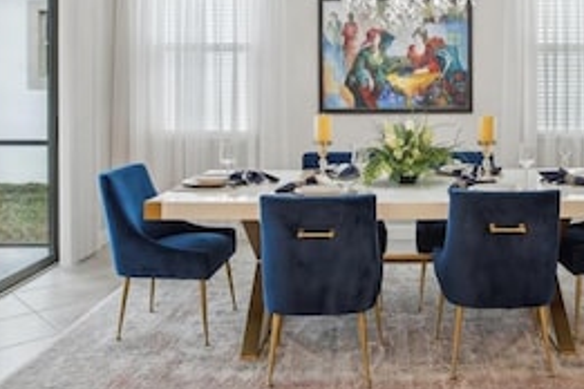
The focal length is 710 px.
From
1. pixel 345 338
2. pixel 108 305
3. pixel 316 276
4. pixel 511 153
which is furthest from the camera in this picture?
pixel 511 153

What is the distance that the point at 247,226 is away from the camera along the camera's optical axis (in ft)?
11.8

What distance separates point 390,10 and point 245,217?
1.55 metres

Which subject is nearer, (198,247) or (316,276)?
(316,276)

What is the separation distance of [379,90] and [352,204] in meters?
2.84

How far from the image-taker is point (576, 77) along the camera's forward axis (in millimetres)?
5273

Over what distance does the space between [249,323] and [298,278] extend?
653 mm

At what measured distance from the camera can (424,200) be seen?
303cm

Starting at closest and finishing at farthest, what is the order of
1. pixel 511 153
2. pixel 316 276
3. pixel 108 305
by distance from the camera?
pixel 316 276
pixel 108 305
pixel 511 153

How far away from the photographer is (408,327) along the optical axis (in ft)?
12.1

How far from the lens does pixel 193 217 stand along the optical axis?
127 inches

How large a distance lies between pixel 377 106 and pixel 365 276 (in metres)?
2.79

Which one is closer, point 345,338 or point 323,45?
point 345,338

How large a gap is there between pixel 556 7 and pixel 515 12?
1.09 feet

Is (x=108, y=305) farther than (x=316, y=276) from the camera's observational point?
Yes

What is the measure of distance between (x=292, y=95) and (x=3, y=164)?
204 centimetres

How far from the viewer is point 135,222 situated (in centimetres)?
381

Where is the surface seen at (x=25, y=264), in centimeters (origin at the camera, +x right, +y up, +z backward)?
(-164, -41, -499)

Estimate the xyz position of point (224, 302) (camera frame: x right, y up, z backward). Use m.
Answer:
(-0.35, -0.59, -4.31)

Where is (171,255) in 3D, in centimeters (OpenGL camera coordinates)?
(-53, -27, -352)

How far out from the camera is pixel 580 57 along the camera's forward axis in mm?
5247

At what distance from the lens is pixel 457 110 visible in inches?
214

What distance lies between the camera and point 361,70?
18.0 ft
